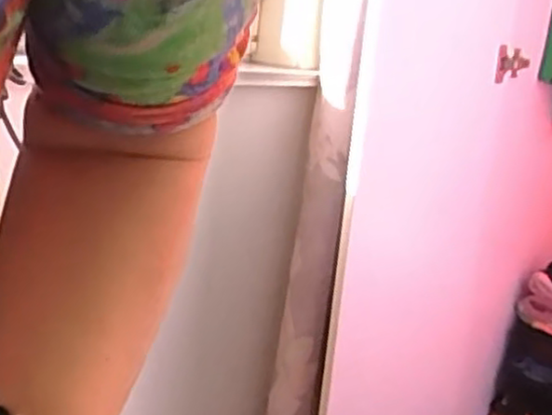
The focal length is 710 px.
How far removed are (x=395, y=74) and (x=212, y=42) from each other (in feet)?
3.880

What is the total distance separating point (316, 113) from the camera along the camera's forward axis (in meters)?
1.301

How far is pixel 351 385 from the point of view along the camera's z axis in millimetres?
1518

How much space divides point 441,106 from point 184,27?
3.799ft

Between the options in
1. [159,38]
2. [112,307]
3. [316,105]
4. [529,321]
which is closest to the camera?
[159,38]

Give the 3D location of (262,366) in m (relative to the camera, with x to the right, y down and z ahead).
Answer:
(-0.030, 0.310, 1.421)

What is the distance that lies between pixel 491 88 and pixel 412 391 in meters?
0.630

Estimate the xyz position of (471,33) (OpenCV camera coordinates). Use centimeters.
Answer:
(35.1, -31.6, 128.5)

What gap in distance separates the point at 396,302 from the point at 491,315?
21.1 cm

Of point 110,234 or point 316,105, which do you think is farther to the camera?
point 316,105

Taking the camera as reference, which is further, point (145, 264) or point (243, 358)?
point (243, 358)

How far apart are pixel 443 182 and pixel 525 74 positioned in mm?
251

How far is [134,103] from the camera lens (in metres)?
0.285

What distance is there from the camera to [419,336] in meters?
1.477

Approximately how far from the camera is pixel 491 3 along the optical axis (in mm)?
1267

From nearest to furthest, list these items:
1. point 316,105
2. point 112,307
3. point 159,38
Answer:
point 159,38 → point 112,307 → point 316,105

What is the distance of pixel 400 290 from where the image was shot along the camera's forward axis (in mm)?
1452

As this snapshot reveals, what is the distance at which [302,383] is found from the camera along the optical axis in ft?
4.493

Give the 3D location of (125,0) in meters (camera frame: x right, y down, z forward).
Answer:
(-0.052, -0.071, 0.235)

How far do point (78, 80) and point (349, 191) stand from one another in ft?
2.651

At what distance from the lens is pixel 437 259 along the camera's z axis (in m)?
1.433

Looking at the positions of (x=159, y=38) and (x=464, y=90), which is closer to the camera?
(x=159, y=38)

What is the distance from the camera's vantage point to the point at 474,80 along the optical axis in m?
1.294
